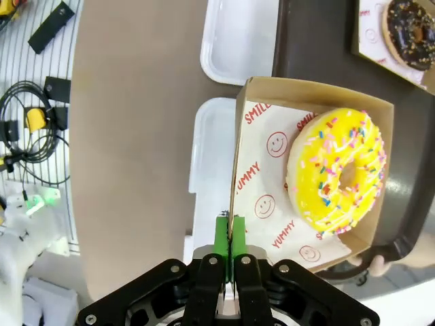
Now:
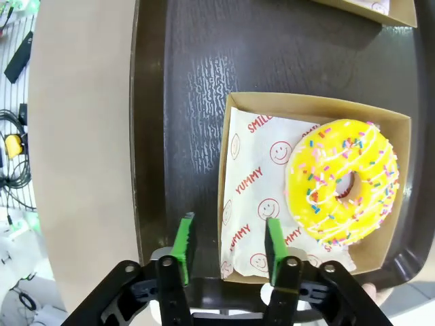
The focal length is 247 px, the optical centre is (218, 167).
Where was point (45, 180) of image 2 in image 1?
[86, 160]
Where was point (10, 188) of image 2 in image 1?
[26, 162]
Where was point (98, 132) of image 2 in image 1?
[153, 119]
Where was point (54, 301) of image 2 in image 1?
[40, 273]
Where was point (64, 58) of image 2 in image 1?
[119, 41]
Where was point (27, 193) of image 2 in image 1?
[45, 168]
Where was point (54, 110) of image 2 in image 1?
[104, 91]
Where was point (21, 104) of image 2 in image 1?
[47, 77]
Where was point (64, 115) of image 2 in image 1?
[116, 98]
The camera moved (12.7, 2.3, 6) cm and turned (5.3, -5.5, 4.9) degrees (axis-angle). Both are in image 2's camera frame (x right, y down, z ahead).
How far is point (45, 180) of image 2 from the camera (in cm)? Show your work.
Match in image 1: (86, 160)
Lens distortion: too large to triangulate
Depth ≈ 41.0 cm
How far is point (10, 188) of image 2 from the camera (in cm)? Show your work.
Match in image 1: (26, 162)
Lens distortion: too large to triangulate
Depth ≈ 55.1 cm
